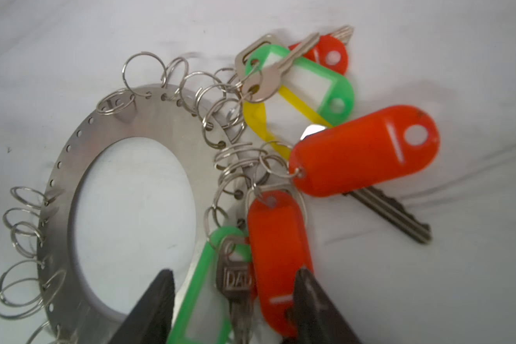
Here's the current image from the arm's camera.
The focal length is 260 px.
Operator: Find the gripper displacement, left-right and up-down in the camera view, that aligns it with the green tag at [200, 330].
Robot: 9 millimeters to the left / 6 millimeters down.
